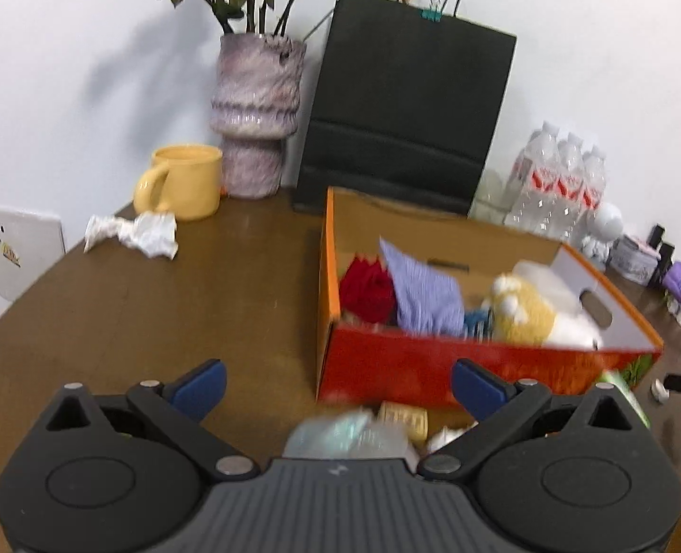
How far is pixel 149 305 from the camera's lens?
0.27 meters

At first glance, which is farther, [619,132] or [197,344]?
[619,132]

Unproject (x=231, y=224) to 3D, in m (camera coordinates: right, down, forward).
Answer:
(-0.137, -0.065, 0.428)

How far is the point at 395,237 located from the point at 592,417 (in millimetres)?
354

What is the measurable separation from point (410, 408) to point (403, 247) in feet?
0.75

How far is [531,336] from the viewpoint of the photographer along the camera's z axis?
0.852ft

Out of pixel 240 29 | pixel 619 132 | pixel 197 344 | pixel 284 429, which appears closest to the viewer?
pixel 284 429

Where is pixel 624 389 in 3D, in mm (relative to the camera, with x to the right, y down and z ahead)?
(229, 91, 205)

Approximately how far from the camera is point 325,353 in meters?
0.20

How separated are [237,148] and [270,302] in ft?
0.90

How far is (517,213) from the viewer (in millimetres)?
578

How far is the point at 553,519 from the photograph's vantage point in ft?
0.13

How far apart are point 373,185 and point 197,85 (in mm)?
361

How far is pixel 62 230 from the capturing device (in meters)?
0.66

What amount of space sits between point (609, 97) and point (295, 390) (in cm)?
75.4

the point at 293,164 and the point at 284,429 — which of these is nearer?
the point at 284,429

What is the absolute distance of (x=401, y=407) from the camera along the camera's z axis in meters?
0.23

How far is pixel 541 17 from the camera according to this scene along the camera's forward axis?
42.4cm

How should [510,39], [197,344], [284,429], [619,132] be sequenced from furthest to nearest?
[619,132] > [510,39] > [197,344] > [284,429]

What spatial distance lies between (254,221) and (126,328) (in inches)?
9.49

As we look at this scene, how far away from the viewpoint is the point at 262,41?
37.9cm

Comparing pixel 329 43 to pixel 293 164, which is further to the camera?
pixel 293 164

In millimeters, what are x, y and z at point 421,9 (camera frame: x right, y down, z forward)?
(110, -364, 373)
